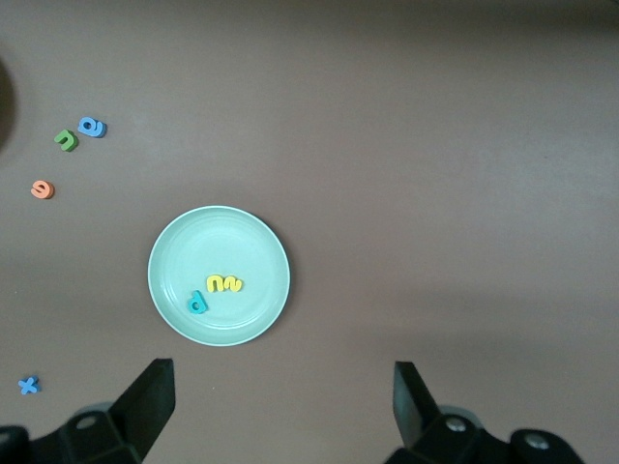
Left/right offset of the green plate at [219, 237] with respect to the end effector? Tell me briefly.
Estimate: 11.8 centimeters to the left.
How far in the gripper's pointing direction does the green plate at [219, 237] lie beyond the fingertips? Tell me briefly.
Around 37.5 centimeters forward.
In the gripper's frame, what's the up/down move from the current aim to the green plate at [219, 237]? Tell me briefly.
The green plate at [219, 237] is 1.1 centimeters up.
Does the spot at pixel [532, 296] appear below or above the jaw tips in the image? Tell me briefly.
In the image, the spot at pixel [532, 296] is above the jaw tips.
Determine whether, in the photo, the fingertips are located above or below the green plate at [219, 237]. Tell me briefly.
The fingertips appear below the green plate at [219, 237] in the photo.
